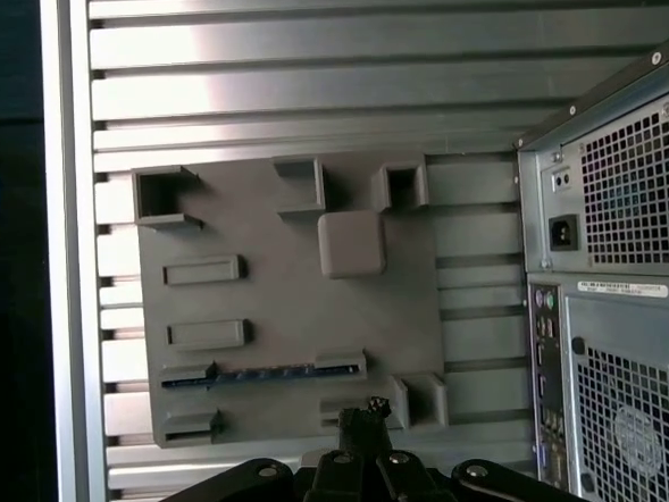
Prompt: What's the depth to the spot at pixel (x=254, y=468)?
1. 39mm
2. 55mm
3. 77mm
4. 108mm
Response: 4. 108mm

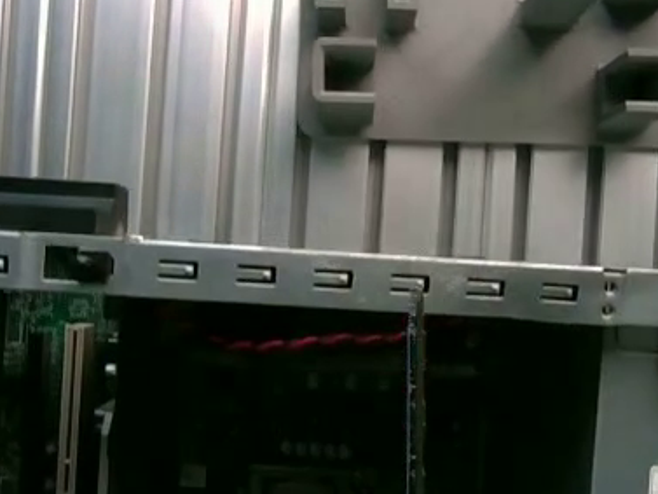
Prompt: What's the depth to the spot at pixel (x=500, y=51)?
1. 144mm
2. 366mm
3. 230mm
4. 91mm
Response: 2. 366mm

